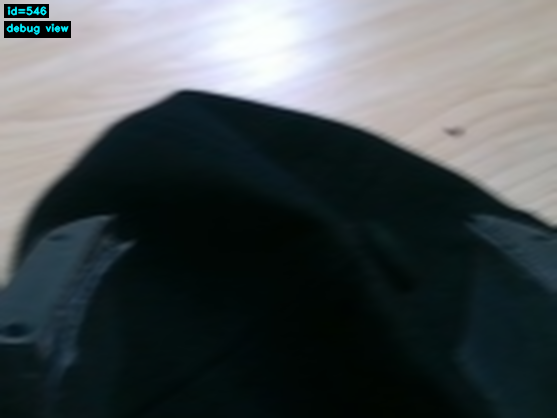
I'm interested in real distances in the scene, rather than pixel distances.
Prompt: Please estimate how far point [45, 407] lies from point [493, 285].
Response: about 6.3 cm

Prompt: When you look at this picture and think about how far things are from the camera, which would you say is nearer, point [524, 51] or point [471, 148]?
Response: point [471, 148]

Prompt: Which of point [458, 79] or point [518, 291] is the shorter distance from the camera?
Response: point [518, 291]

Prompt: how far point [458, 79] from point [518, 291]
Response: about 25.4 cm

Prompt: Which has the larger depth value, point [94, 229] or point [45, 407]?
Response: point [94, 229]

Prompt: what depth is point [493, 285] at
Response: about 9.9 cm

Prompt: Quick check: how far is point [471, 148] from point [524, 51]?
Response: about 8.2 cm

